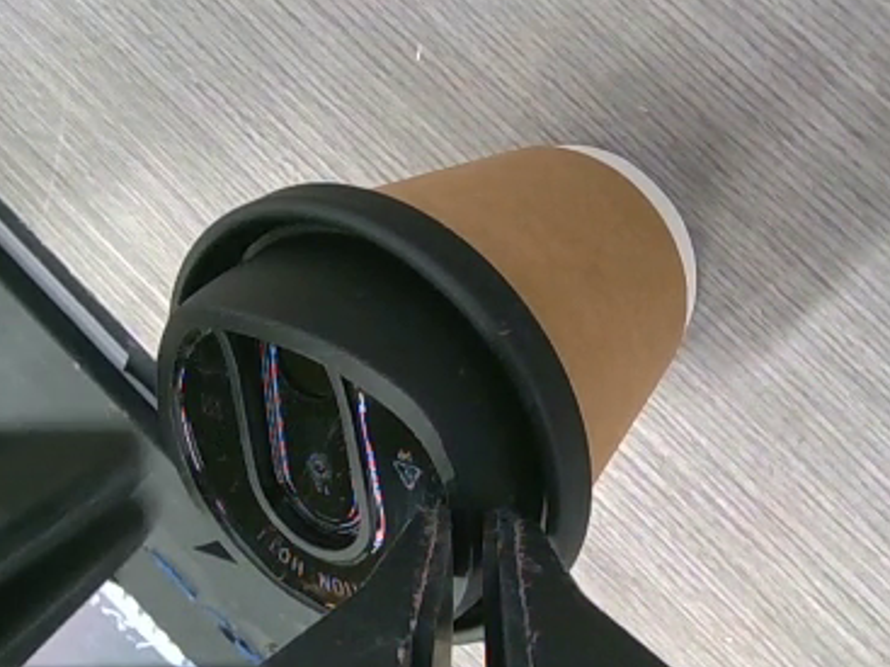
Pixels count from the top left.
If the gripper moves 1.2 cm in the direction it points, is it still short of the takeout coffee at (542, 301), or not? Answer: yes
What lateral offset separates the takeout coffee at (542, 301) from the gripper's fingertips (cm)? Digits only. Count right as positive. Answer: +1.0
